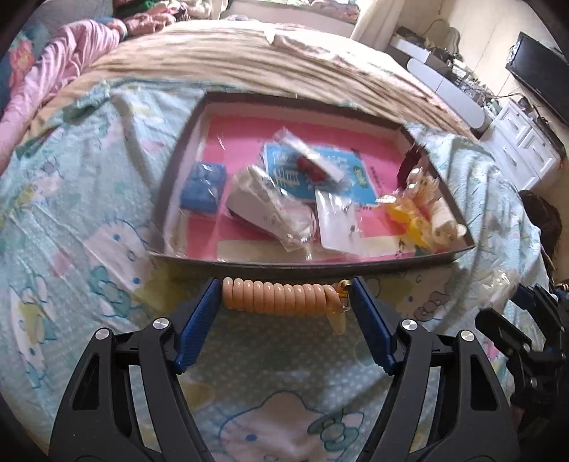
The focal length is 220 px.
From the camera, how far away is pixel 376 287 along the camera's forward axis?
0.16 meters

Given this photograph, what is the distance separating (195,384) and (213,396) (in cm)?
1.3

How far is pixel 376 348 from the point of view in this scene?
0.237 feet

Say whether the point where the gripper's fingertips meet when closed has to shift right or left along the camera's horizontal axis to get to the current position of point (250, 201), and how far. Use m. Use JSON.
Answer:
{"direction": "left", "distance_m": 0.024}

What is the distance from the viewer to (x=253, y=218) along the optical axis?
0.518 ft

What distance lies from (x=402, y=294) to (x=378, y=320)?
114 millimetres

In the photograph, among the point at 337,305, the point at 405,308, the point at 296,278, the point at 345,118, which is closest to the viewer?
the point at 337,305

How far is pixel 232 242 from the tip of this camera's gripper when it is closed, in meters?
0.06

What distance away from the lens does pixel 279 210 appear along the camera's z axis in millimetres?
153

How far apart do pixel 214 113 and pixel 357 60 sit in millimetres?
762

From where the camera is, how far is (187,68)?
355mm

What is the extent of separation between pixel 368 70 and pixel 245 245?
74.9cm

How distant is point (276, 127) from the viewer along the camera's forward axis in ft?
0.84

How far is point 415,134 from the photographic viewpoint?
34.0 cm

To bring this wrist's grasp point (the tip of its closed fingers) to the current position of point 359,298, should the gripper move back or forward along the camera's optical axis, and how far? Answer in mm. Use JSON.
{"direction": "back", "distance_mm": 31}

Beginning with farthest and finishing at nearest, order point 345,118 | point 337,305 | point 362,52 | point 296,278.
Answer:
point 362,52
point 345,118
point 296,278
point 337,305

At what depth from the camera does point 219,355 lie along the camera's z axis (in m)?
0.12

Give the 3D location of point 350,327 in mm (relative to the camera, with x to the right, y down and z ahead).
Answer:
(49, 75, 145)

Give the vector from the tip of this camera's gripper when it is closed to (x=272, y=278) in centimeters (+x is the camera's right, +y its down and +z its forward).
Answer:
(-0.7, -0.2, 0.7)

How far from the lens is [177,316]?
78 millimetres

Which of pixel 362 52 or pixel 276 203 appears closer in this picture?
pixel 276 203

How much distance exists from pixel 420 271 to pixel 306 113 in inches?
9.38

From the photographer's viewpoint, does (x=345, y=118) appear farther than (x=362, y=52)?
No

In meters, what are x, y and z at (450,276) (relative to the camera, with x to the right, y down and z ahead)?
(0.184, 0.055, 0.187)

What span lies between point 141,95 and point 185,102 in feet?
0.34

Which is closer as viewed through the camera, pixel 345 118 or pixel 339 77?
pixel 345 118

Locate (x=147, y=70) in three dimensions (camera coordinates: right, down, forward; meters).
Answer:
(-0.321, -0.368, 0.337)
